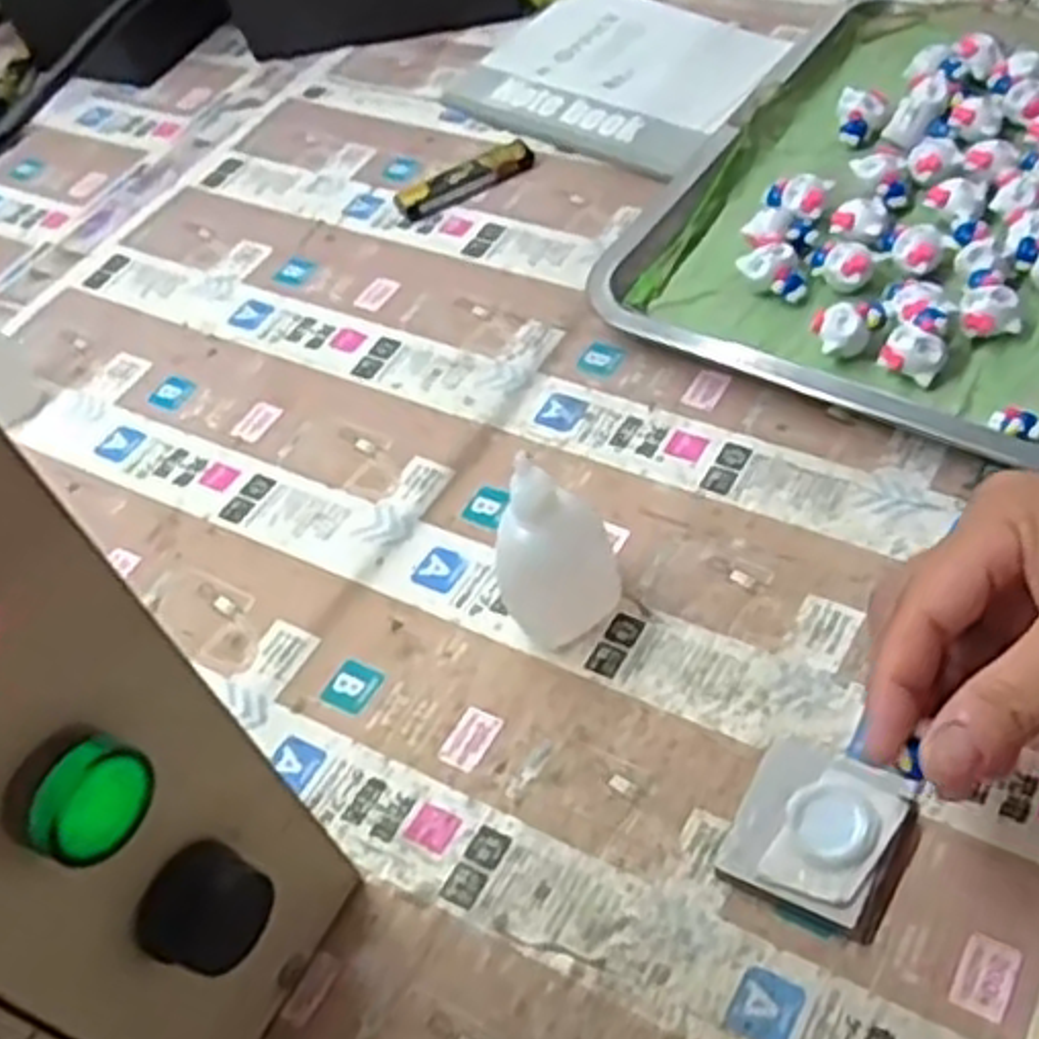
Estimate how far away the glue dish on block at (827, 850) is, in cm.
37.6
